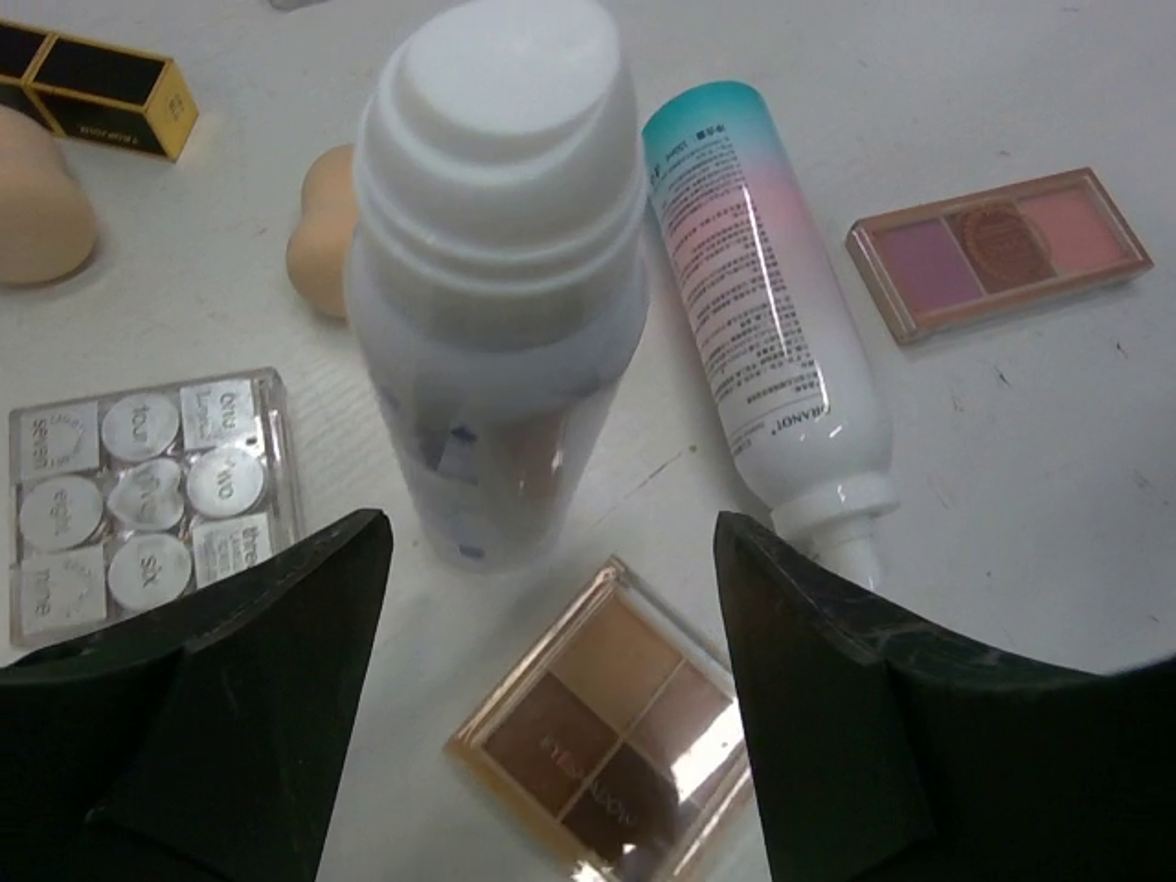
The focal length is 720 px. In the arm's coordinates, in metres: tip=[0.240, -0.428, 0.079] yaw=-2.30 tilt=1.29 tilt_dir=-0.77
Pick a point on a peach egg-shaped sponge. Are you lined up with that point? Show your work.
Peach egg-shaped sponge: at (46, 212)
Where the gripper would land, going straight down: (548, 529)
Gap right in the picture ~ -0.139 m
Gap up in the picture ~ 0.096 m
Picture right, in the arm's axes = (cos(yaw), sin(yaw)) = (cos(-2.30), sin(-2.30)) = (-0.666, -0.746)
Picture up, in the arm's axes = (-sin(yaw), cos(yaw)) = (0.746, -0.666)
Move = gap right * picture right + gap up * picture up = -0.139 * (-0.666, -0.746) + 0.096 * (0.746, -0.666) = (0.164, 0.040) m
Target = tip + move = (0.240, -0.428) + (0.164, 0.040) = (0.404, -0.388) m
Length of the move = sqrt(0.164**2 + 0.040**2) = 0.169 m
Lined up (within 0.02 m)? 0.169 >= 0.02, so no
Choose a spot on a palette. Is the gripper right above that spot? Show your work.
Palette: at (978, 256)
Where the gripper would land, going straight down: (548, 529)
Gap right in the picture ~ 0.157 m
Gap up in the picture ~ 0.120 m
Picture right, in the arm's axes = (cos(yaw), sin(yaw)) = (cos(-2.30), sin(-2.30)) = (-0.666, -0.746)
Picture up, in the arm's axes = (-sin(yaw), cos(yaw)) = (0.746, -0.666)
Move = gap right * picture right + gap up * picture up = 0.157 * (-0.666, -0.746) + 0.120 * (0.746, -0.666) = (-0.015, -0.197) m
Target = tip + move = (0.240, -0.428) + (-0.015, -0.197) = (0.225, -0.625) m
Length of the move = sqrt((-0.015)**2 + (-0.197)**2) = 0.198 m
Lined up (within 0.02 m)? 0.198 >= 0.02, so no
